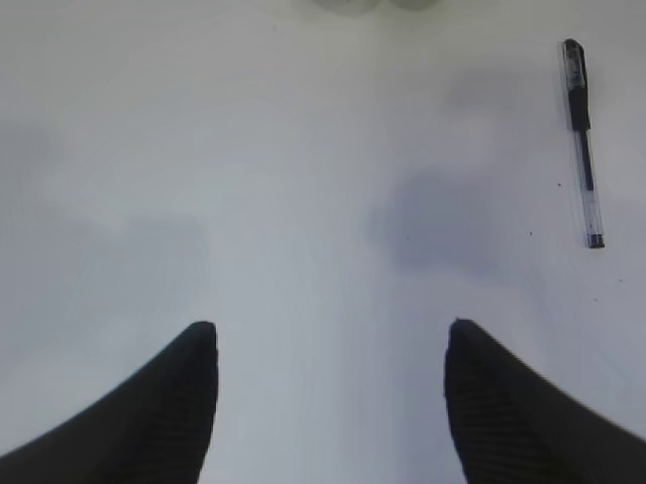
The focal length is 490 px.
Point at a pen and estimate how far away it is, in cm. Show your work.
Location: (583, 141)
Opposite edges: (572, 40), (594, 248)
Size in pixels = √((594 − 572)² + (248 − 40)²) = 209 px
Actual size ≈ 15.1 cm
Distance from the camera = focal length × actual size / size in pixels = 490 × 15.1 / 209 = 35.4 cm
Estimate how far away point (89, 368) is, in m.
0.316
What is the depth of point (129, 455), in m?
0.070
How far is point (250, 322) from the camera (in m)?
0.323
